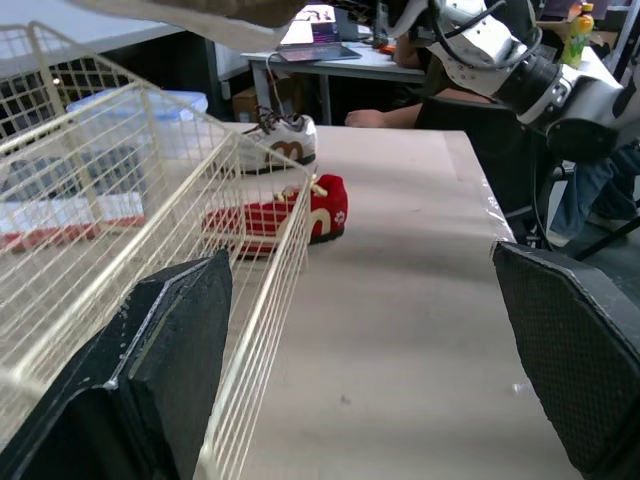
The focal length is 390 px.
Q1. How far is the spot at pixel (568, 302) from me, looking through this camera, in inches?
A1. Roughly 3 inches.

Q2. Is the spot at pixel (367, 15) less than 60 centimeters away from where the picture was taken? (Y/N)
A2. Y

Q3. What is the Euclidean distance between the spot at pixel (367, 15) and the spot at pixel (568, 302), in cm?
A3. Roughly 34 centimeters in a straight line.

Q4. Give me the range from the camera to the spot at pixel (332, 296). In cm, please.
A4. It's 38 centimeters away.

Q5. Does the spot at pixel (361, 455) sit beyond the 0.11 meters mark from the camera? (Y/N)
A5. Y

